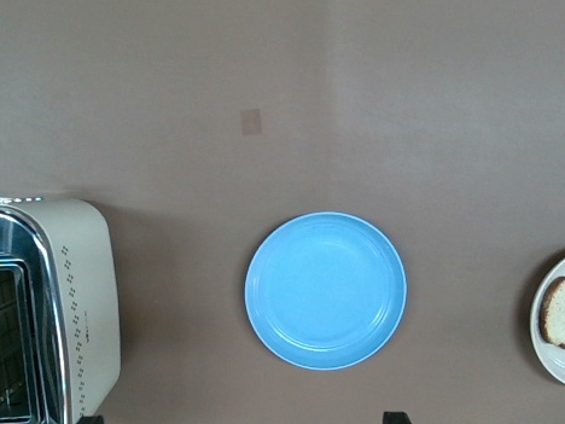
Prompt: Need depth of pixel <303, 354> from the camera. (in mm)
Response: 582 mm

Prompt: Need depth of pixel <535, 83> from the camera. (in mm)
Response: 589 mm

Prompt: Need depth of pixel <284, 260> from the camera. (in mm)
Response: 578 mm

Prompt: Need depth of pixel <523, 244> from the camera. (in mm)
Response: 602 mm

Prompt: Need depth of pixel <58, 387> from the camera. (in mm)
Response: 402 mm

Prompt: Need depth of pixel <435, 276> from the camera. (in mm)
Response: 598 mm

